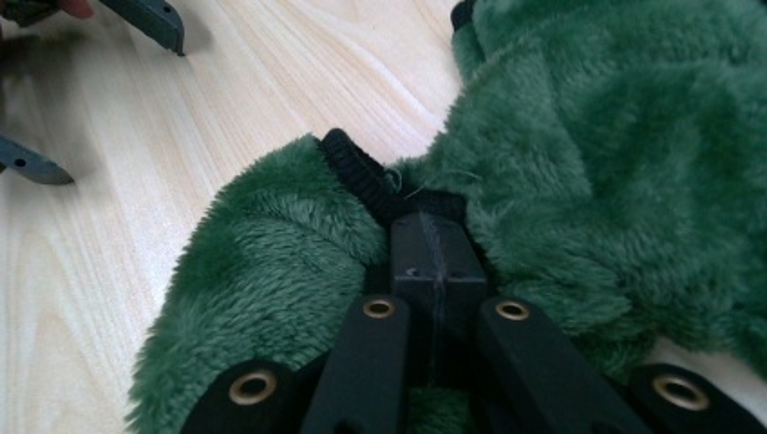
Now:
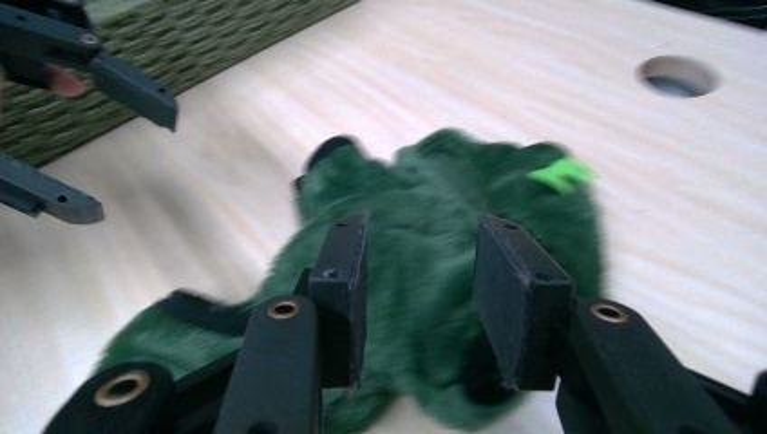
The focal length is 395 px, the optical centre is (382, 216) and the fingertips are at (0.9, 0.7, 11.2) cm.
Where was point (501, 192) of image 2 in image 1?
out of view
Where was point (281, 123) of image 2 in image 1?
out of view
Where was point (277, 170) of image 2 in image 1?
[415, 2]
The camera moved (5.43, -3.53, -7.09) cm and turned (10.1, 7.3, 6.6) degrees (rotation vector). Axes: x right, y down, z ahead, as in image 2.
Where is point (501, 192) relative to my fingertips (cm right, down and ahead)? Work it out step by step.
In image 1: out of view, so can't triangulate
Estimated depth ≈ 19.2 cm
Right of the camera = (x - centre x) * depth / focal length = (501 - 382) * 19.2 / 395 = 5.8 cm
Down from the camera = (y - centre y) * depth / focal length = (192 - 216) * 19.2 / 395 = -1.2 cm
Offset = (right, down, depth) - fingertips = (5.8, -1.2, 19.2) - (0.9, 0.7, 11.2) = (4.9, -1.9, 8.0) cm
Between the fingers? no
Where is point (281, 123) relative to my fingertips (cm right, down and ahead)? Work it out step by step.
In image 1: out of view, so can't triangulate
Estimated depth ≈ 30.0 cm
Right of the camera = (x - centre x) * depth / focal length = (281 - 382) * 30.0 / 395 = -7.7 cm
Down from the camera = (y - centre y) * depth / focal length = (123 - 216) * 30.0 / 395 = -7.1 cm
Offset = (right, down, depth) - fingertips = (-7.7, -7.1, 30.0) - (0.9, 0.7, 11.2) = (-8.6, -7.8, 18.8) cm
Between the fingers? no
